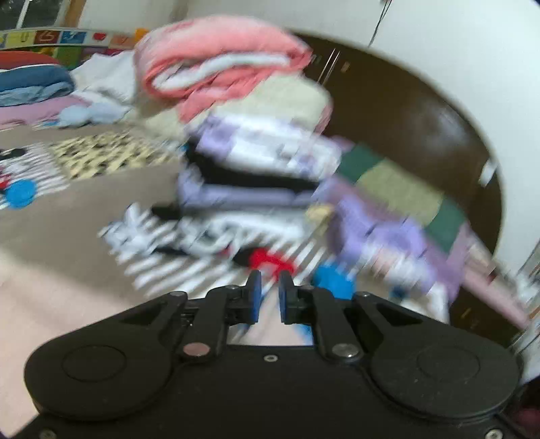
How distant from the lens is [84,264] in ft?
0.834

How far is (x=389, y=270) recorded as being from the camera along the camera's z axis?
0.420 meters

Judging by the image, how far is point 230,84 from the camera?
28.43 inches

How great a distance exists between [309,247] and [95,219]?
0.382 m

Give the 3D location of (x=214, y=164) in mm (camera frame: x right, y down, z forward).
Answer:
(-91, -84, 386)

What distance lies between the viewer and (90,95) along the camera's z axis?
29.37 inches

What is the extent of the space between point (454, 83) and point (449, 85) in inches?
1.06

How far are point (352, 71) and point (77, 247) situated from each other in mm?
1082

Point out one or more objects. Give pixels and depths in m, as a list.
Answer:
- pink sweater (268,326): 0.285 m
- dark headboard (405,118): 0.816 m

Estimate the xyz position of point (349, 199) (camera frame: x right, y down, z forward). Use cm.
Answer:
(18.3, -4.3, 57.4)

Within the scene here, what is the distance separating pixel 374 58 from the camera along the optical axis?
84.3 cm

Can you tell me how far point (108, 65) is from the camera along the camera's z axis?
2.859 ft

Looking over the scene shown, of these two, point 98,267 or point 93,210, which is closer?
point 98,267

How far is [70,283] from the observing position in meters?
0.222

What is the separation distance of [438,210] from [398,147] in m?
0.311

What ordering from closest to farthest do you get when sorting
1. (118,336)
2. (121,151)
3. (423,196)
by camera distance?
1. (118,336)
2. (121,151)
3. (423,196)

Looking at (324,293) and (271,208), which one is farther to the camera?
(271,208)

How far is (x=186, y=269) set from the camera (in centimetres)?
32.0
